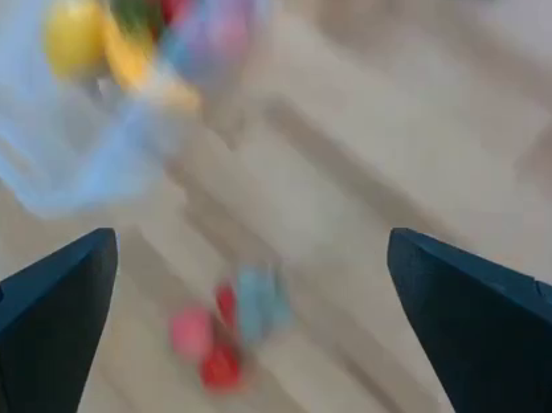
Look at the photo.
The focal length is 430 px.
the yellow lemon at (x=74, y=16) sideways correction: Left 11.1 cm.
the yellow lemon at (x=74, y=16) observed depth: 28.6 cm.
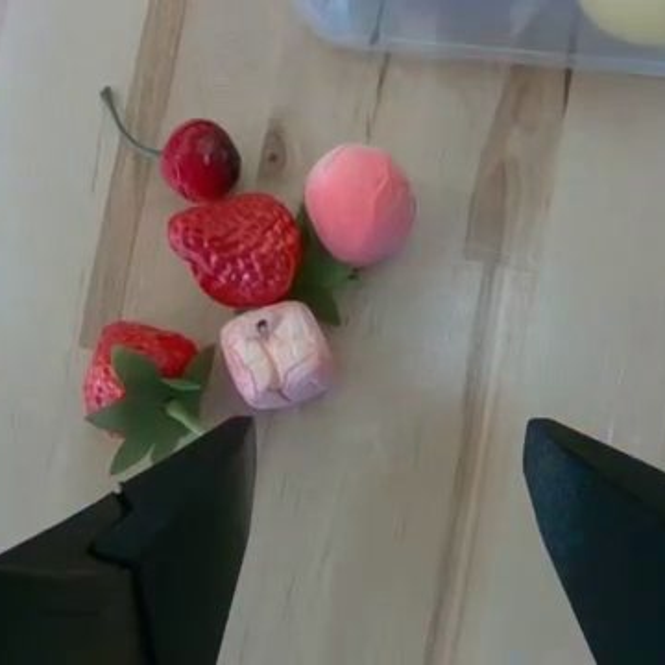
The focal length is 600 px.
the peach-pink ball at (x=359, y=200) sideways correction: Left 0.5 cm.
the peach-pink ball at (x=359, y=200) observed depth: 15.4 cm.
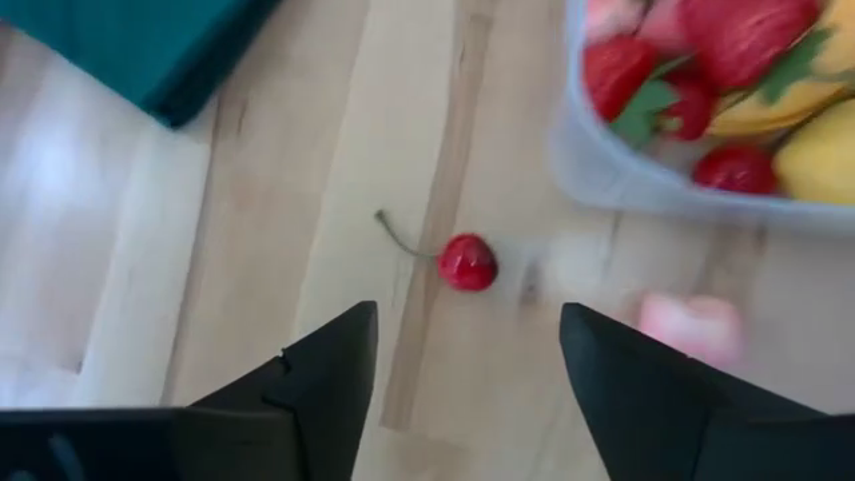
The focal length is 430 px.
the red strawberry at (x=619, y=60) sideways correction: Right 5.5 cm.
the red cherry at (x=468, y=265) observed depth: 16.4 cm.
